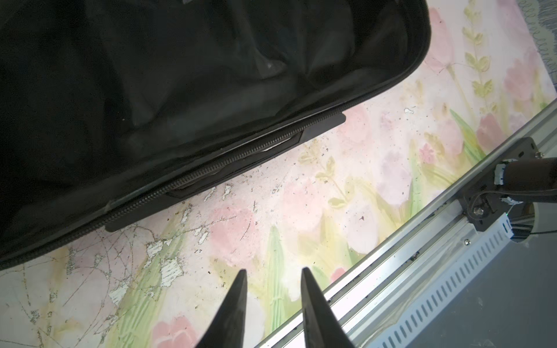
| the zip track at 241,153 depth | 5.5 inches |
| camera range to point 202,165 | 5.2 inches |
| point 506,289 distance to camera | 12.7 inches |
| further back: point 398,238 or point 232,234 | point 398,238 |
